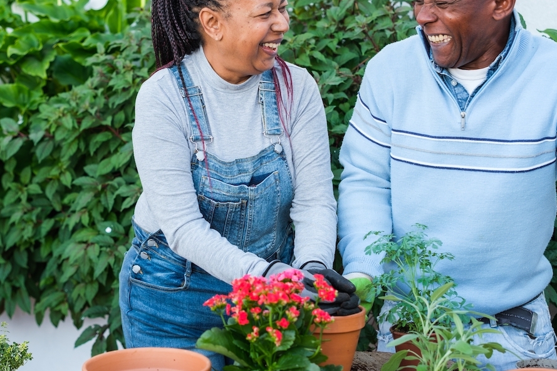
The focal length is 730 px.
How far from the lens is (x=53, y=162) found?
11.3 ft

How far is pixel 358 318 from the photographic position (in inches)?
61.3

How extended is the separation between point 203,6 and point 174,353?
2.96 feet

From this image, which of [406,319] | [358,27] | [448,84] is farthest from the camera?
[358,27]

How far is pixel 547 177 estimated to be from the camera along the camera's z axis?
1949 millimetres

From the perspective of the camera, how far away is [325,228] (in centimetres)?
192

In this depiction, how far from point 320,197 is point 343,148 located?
0.28m

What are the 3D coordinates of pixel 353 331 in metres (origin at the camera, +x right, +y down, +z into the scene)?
(0.16, 0.31, 1.55)

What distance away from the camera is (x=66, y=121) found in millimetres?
3178

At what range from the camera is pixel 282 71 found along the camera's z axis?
1.99 meters

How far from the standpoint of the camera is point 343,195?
2110mm

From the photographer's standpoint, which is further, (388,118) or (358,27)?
(358,27)

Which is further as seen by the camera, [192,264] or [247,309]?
[192,264]

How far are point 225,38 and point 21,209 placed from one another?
79.0 inches

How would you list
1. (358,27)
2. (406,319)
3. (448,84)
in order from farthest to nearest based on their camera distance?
(358,27) > (448,84) > (406,319)

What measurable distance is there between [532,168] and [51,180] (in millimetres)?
2272

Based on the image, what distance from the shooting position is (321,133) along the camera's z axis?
2.00m

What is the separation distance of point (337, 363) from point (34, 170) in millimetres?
2353

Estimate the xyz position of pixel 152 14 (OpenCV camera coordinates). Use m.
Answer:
(-0.35, -0.48, 2.01)

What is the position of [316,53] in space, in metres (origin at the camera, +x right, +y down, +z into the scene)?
(0.16, -0.54, 2.96)

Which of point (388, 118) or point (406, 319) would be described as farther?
point (388, 118)

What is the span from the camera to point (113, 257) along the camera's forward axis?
3.11 m

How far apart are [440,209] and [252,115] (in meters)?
0.56
